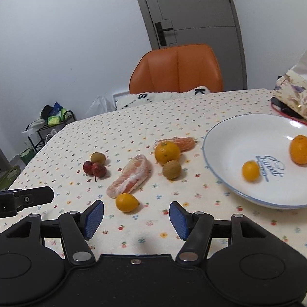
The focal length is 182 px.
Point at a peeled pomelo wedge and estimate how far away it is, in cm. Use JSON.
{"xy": [131, 175], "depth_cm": 25.7}
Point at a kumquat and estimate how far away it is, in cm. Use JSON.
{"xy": [127, 202], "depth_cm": 22.0}
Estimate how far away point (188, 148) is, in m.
0.299
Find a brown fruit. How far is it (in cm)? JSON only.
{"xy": [172, 169], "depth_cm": 24.5}
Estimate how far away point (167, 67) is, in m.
0.800
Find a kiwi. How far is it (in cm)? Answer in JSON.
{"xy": [98, 157], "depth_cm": 32.5}
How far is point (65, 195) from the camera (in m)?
0.289
